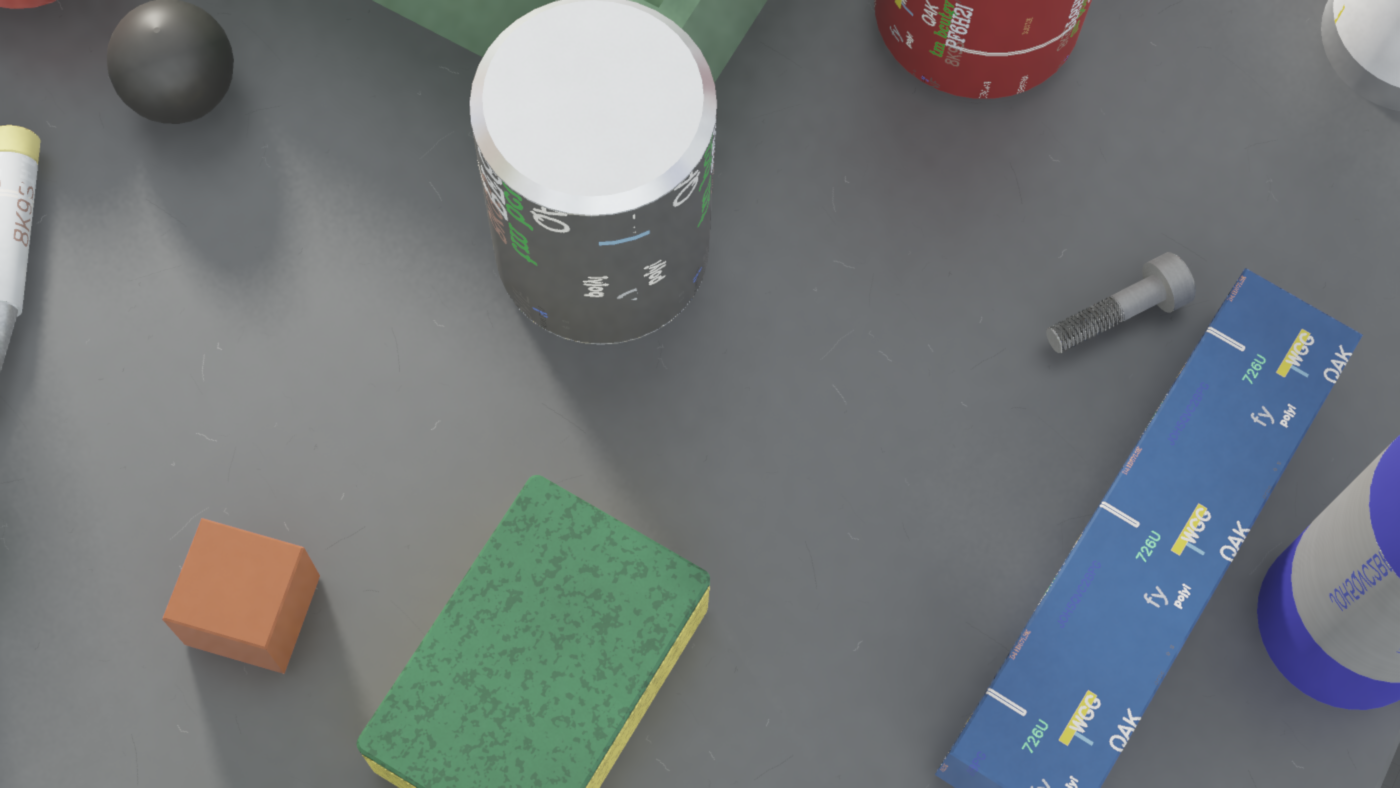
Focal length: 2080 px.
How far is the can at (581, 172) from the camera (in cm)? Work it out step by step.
Real size ≈ 7.0 cm
Opposite edges: (480, 172), (712, 172)
Size in the image = 712 - 480 = 232 px
Distance = focal length × real size / size in the image = 2080 × 7.0 / 232 = 62.8 cm
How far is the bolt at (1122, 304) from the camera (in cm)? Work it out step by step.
Real size ≈ 5.4 cm
Opposite edges: (1049, 341), (1189, 271)
Size in the image = √((1189 - 1049)² + (341 - 271)²) = 157 px
Distance = focal length × real size / size in the image = 2080 × 5.4 / 157 = 71.5 cm
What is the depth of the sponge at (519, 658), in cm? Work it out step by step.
Real size ≈ 6.9 cm
Opposite edges: (441, 611), (634, 729)
Size in the image = √((634 - 441)² + (729 - 611)²) = 226 px
Distance = focal length × real size / size in the image = 2080 × 6.9 / 226 = 63.5 cm
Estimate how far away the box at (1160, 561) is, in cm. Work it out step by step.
Real size ≈ 4.4 cm
Opposite edges: (1090, 519), (1212, 593)
Size in the image = √((1212 - 1090)² + (593 - 519)²) = 143 px
Distance = focal length × real size / size in the image = 2080 × 4.4 / 143 = 64.0 cm
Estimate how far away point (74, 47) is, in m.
0.748
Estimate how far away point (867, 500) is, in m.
0.693
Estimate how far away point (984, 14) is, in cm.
68.8
